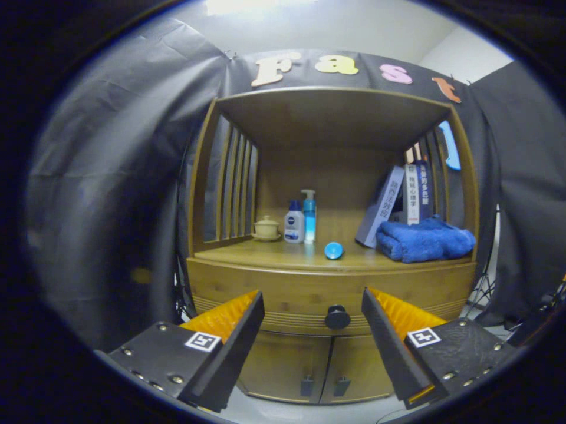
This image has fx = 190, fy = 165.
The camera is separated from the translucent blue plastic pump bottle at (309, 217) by 589 millimetres.
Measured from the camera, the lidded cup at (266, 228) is 580 millimetres away.
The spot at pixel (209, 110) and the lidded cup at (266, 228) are 408 millimetres apart.
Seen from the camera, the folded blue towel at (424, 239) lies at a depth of 254 millimetres.
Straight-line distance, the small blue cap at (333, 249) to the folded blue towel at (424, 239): 162 millimetres.
